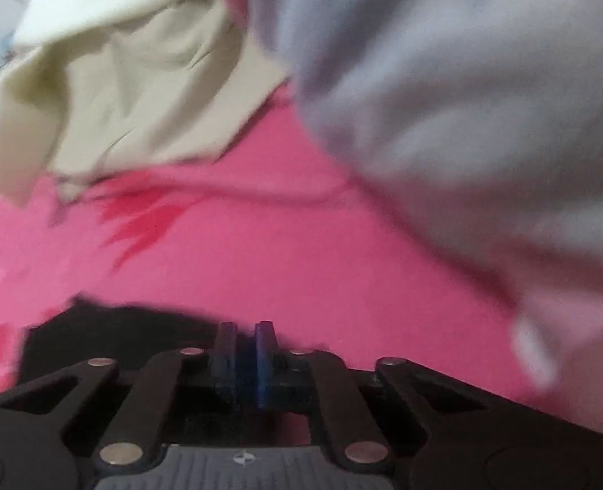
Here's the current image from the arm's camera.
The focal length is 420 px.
1. Report the point-to-point distance between the surface at (222, 28) and the surface at (261, 367). Answer in a sentence.
The distance of the surface at (222, 28) from the surface at (261, 367) is about 30.3 cm.
2. Report the point-to-point distance between the surface at (334, 378) and the surface at (297, 319). Answer in a sentence.
The distance of the surface at (334, 378) from the surface at (297, 319) is about 11.8 cm.
3. Report the point-to-point distance between the surface at (151, 416) and the surface at (65, 208). Answer in a sentence.
The distance of the surface at (151, 416) from the surface at (65, 208) is about 37.7 cm.
4. Tell me the distance from the viewpoint to the surface at (222, 28). Answer in a sentence.
Along the camera's viewing axis, the surface at (222, 28) is 31.1 cm out.
5. Range to the surface at (334, 378)? Answer in a sentence.
Along the camera's viewing axis, the surface at (334, 378) is 8.4 cm out.
6. Find the depth of the surface at (151, 416). Answer in a sentence.
The surface at (151, 416) is at a depth of 6.3 cm.
